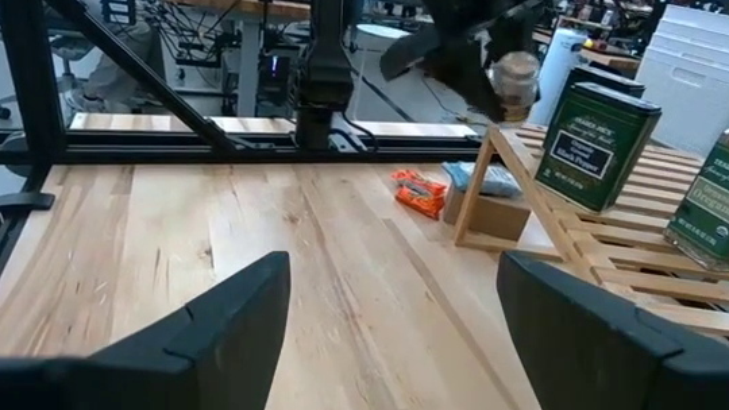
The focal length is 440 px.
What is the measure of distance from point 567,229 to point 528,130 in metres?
0.211

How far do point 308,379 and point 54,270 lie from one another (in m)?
0.266

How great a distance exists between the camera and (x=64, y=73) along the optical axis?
229.8 cm

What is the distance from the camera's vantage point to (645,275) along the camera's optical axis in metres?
0.266

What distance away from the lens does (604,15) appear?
346.0 centimetres

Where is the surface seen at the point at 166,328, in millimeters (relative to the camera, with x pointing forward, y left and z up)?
(66, 30, -19)

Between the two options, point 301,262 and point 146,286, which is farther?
point 301,262

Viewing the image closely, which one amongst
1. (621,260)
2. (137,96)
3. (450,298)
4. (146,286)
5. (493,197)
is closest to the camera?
(621,260)

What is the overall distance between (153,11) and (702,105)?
6.823ft

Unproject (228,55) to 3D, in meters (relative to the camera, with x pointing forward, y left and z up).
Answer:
(2.412, 0.756, 0.831)

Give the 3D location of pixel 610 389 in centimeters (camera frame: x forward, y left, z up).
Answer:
(6.8, -3.8, -2.8)

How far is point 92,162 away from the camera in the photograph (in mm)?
580

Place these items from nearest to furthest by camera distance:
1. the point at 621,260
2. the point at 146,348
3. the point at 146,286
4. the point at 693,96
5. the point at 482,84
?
the point at 146,348 → the point at 621,260 → the point at 482,84 → the point at 146,286 → the point at 693,96

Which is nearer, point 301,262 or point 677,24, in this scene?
point 301,262

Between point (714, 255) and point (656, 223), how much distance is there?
56mm

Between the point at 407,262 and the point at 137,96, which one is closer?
the point at 407,262

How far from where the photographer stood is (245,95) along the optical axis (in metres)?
2.191

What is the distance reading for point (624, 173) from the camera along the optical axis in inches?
12.43

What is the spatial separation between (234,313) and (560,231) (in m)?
0.282

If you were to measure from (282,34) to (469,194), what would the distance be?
7.145ft

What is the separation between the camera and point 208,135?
2.029ft

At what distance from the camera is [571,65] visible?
215.8 cm

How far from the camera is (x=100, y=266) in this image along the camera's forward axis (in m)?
0.423
